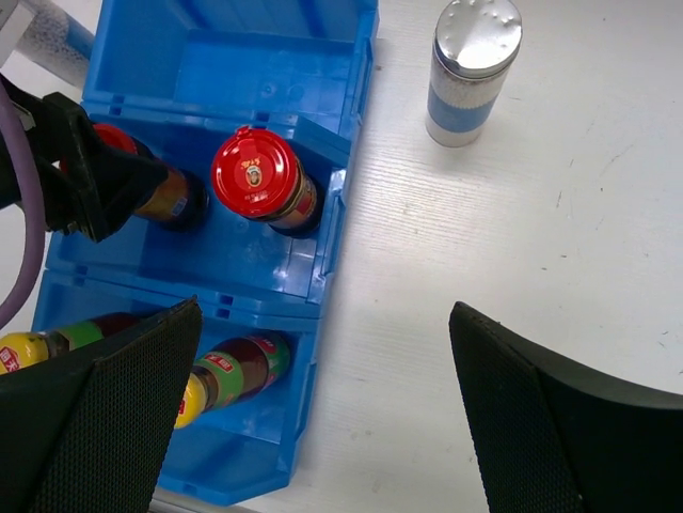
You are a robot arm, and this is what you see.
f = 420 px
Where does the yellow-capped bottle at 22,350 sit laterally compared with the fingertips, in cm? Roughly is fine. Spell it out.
left: twenty centimetres
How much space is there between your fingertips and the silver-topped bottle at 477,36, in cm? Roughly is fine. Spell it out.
twenty-four centimetres
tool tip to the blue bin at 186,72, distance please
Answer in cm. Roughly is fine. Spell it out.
forty-four centimetres
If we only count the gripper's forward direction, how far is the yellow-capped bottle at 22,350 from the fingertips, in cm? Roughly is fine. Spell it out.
four centimetres
